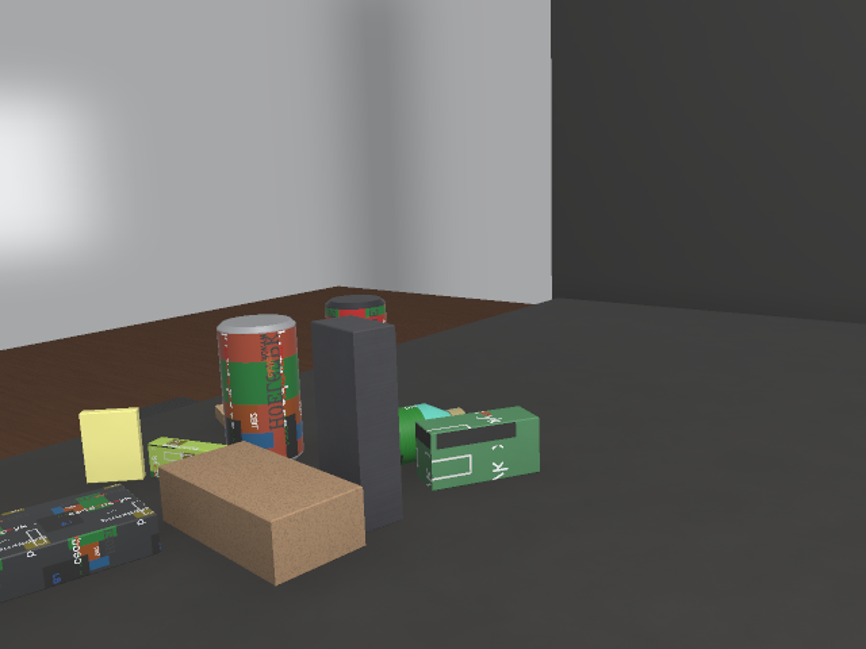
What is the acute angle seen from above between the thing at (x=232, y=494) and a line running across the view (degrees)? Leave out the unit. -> 45
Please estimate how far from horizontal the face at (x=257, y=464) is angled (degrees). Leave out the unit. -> 0
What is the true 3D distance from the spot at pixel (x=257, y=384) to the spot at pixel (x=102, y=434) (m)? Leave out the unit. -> 0.131
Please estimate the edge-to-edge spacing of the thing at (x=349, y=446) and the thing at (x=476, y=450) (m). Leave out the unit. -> 0.048
